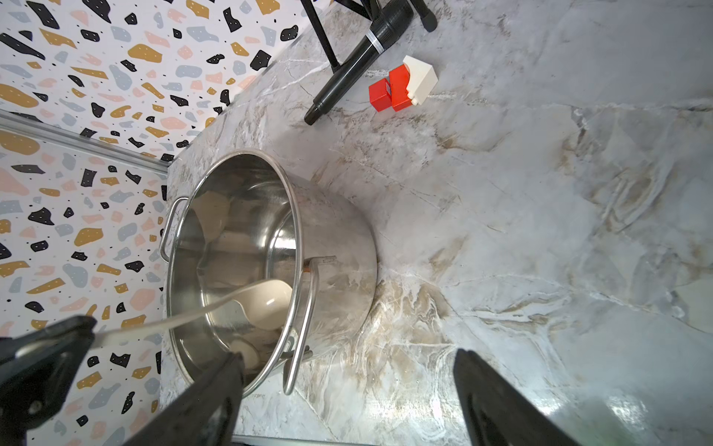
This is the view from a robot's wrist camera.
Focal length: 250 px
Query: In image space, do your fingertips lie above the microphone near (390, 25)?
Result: no
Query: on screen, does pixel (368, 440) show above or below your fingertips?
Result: below
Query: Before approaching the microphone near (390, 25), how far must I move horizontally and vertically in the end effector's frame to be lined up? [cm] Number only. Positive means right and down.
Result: (5.5, -16.6)
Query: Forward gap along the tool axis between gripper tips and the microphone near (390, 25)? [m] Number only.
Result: 0.395
